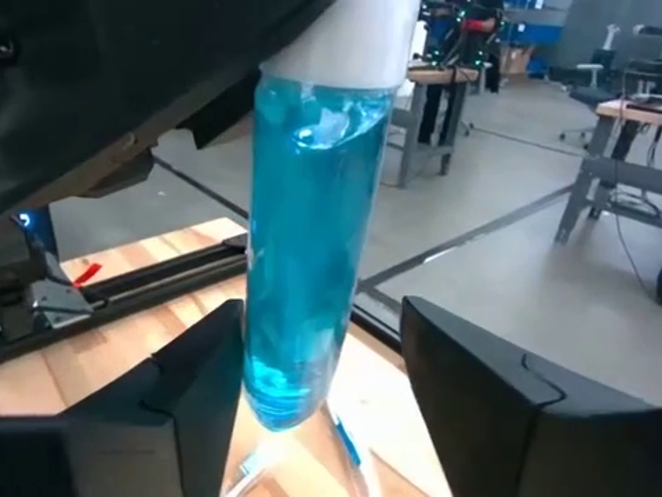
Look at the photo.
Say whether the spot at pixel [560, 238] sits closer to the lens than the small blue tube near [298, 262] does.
no

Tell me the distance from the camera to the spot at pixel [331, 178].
6.6 cm

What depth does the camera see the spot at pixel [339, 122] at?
6.2 cm

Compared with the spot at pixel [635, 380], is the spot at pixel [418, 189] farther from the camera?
yes

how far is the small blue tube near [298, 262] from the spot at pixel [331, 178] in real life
1.5 cm

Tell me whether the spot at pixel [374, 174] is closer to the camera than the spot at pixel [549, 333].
yes

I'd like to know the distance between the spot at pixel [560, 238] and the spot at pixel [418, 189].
105.5 cm

